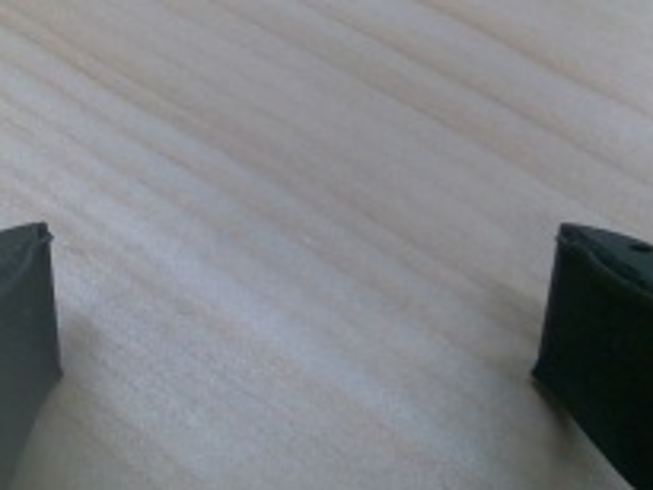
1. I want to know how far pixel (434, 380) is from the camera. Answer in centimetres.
10.6
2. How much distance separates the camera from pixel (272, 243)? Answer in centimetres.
11.4
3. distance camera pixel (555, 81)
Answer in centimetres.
13.7
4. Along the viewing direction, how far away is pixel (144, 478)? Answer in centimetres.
9.4
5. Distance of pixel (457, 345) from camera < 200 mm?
yes
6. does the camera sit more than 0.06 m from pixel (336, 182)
yes
